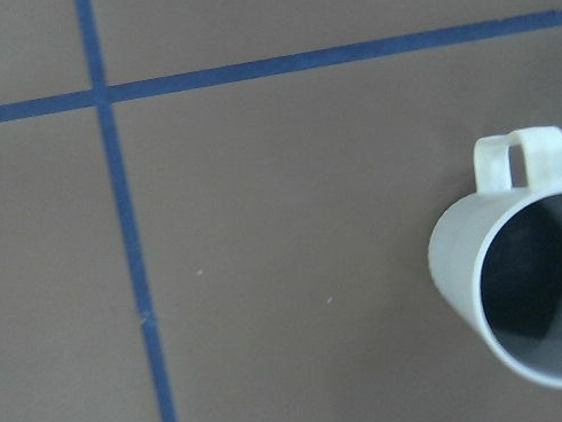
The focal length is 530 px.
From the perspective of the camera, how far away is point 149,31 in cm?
31.2

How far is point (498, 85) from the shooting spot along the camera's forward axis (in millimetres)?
302

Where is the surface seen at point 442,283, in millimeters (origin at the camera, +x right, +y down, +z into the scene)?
(87, 39, 285)

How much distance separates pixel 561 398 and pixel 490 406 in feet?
0.14

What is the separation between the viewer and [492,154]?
28.6 centimetres

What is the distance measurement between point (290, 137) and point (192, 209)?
72 mm

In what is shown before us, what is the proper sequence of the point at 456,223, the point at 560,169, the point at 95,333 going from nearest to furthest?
the point at 560,169 < the point at 456,223 < the point at 95,333

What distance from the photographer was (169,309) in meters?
0.32

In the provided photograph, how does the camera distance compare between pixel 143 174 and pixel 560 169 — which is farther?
pixel 143 174

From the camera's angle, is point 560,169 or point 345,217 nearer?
point 560,169

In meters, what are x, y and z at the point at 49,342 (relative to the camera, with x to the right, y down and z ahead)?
(-0.141, 0.080, 0.329)

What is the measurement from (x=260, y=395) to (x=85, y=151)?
0.18m

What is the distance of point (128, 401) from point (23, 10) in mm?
242

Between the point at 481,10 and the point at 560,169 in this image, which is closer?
the point at 560,169

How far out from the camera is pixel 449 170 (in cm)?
30.7

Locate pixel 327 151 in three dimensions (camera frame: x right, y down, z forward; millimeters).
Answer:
(28, -35, 311)

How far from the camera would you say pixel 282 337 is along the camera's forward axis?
32.0cm

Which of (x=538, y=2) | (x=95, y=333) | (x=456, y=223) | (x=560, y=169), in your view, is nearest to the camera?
(x=560, y=169)

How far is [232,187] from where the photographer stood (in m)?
0.32

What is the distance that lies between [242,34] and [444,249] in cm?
16.6

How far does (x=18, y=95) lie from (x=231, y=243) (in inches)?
6.09

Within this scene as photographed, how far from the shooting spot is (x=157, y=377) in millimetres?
327

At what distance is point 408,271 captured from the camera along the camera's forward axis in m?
0.31
